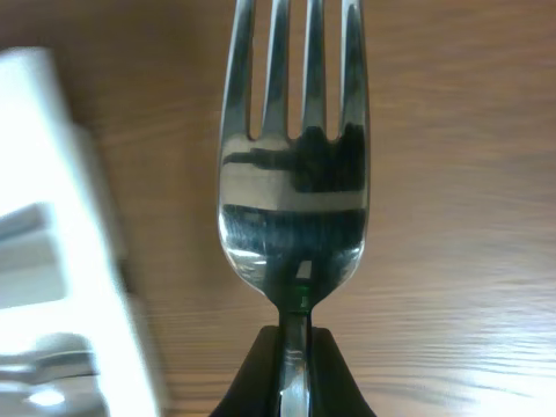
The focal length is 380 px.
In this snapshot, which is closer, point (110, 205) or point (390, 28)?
point (390, 28)

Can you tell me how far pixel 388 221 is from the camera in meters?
0.198

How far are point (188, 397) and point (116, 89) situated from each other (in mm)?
195

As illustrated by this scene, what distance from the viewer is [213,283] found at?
0.742ft

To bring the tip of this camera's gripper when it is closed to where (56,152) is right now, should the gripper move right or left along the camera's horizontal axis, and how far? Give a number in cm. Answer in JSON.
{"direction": "left", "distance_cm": 10.5}

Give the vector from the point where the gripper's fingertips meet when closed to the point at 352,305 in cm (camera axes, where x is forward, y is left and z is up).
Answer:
(11.5, -3.9, -2.0)

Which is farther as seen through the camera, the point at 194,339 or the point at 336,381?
the point at 194,339

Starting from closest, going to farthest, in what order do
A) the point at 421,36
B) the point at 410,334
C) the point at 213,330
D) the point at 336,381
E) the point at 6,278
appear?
the point at 336,381
the point at 421,36
the point at 410,334
the point at 213,330
the point at 6,278

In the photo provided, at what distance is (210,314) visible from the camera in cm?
23.0

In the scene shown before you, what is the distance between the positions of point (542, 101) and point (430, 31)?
63mm

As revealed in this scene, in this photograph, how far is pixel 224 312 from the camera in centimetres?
22.8

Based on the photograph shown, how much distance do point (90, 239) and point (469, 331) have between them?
19.9cm

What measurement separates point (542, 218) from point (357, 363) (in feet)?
0.411

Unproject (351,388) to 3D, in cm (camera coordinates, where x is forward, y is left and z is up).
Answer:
(6.3, -1.2, -3.0)

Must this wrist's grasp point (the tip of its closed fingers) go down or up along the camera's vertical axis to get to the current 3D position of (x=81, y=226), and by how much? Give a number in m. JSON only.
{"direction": "up", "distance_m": 0.026}

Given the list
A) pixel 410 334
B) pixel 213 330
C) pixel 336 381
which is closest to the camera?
pixel 336 381

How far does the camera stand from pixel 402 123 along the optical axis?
189 millimetres

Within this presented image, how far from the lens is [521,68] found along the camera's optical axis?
0.568 feet

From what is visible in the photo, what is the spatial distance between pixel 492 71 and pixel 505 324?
0.130 m

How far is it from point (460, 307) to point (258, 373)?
6.51 inches

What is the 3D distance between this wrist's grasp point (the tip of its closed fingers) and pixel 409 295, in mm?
127

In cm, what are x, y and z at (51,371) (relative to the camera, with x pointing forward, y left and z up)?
(26.0, 15.4, -11.1)

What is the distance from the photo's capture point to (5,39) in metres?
0.228

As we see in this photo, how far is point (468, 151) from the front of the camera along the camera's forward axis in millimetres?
184

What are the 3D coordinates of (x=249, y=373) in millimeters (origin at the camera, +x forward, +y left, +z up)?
(68, 5, -30)

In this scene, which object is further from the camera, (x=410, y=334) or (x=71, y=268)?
(x=410, y=334)

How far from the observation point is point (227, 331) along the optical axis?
9.02 inches
